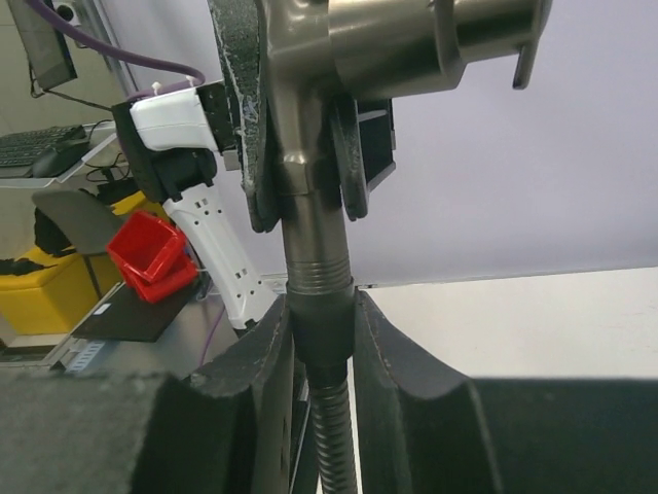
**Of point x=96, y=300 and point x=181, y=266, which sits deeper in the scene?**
point x=96, y=300

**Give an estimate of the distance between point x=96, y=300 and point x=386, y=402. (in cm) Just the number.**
265.4

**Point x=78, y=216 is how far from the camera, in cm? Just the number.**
206.1

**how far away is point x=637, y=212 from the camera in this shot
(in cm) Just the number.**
72.3

